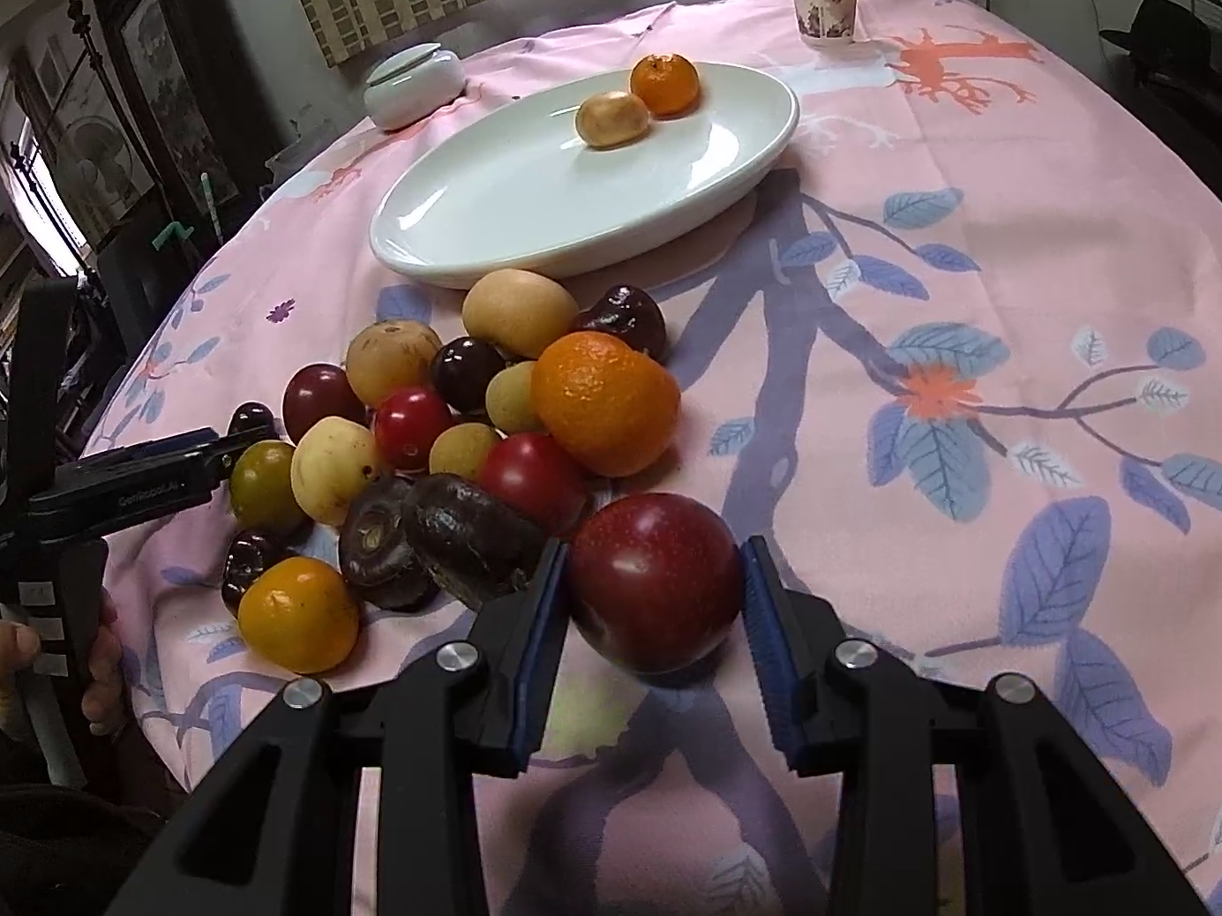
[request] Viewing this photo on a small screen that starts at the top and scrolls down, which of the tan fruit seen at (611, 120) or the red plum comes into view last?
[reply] the red plum
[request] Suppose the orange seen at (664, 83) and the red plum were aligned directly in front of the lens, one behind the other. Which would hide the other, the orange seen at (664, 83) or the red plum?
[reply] the red plum
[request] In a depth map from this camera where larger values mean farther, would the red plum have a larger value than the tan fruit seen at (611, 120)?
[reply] no
